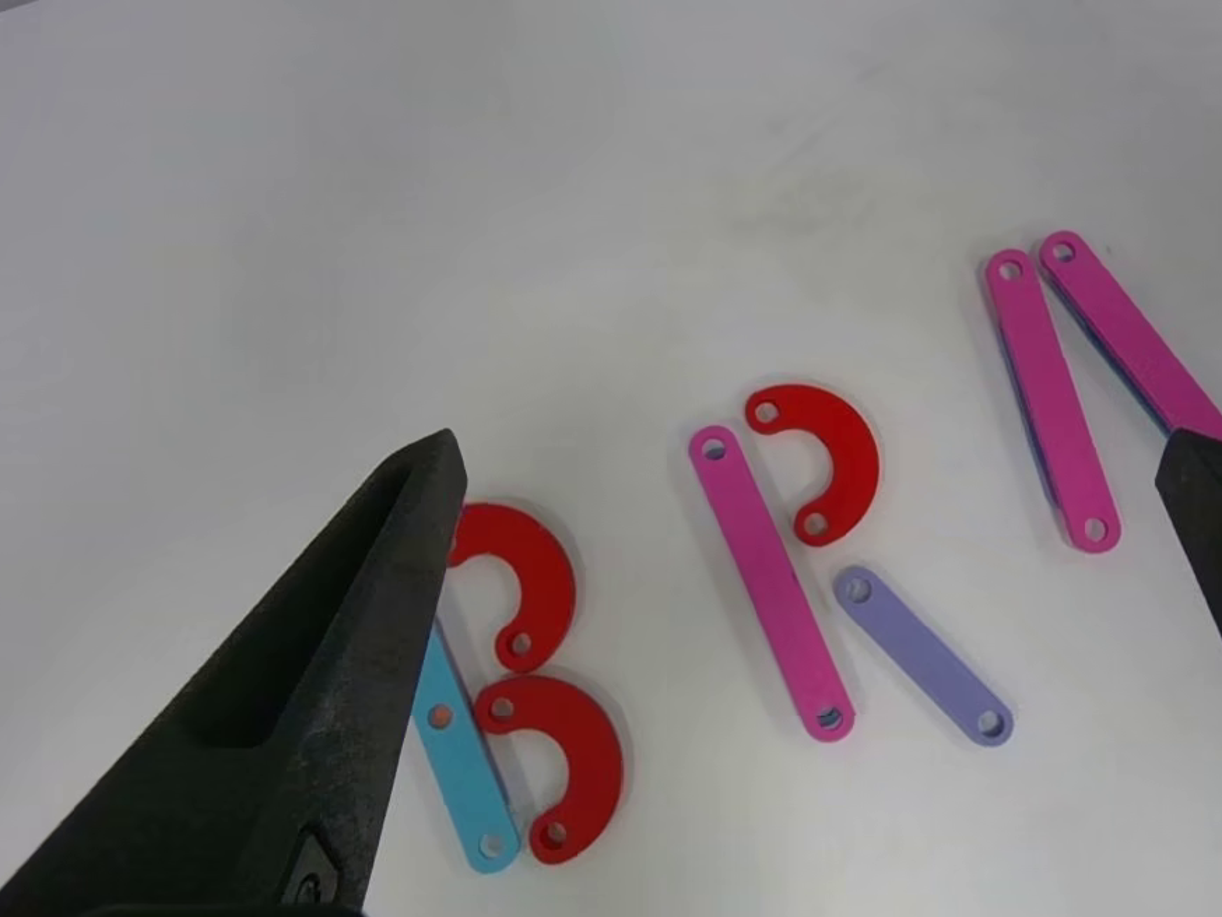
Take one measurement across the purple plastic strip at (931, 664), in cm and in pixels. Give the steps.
Actual size ≈ 8.9 cm
Endpoints: (841, 572), (1005, 740)
Size in pixels = √((1005 − 841)² + (740 − 572)²) = 235 px
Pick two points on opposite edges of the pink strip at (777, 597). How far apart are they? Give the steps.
Actual size ≈ 13.1 cm
Endpoints: (706, 428), (837, 739)
Size in pixels = √((837 − 706)² + (739 − 428)²) = 337 px
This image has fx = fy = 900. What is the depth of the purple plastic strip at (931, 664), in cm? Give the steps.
Distance = focal length × actual size / size in pixels = 900 × 8.9 / 235 = 34.1 cm
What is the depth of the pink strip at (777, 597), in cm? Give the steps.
Distance = focal length × actual size / size in pixels = 900 × 13.1 / 337 = 35.0 cm
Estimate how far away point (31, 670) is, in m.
0.351
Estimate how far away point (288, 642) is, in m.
0.087
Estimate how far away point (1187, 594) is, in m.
0.357
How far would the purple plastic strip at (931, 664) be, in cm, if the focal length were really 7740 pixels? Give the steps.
Distance = focal length × actual size / size in pixels = 7740 × 8.9 / 235 = 293.1 cm
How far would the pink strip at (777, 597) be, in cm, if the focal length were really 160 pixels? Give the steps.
Distance = focal length × actual size / size in pixels = 160 × 13.1 / 337 = 6.2 cm
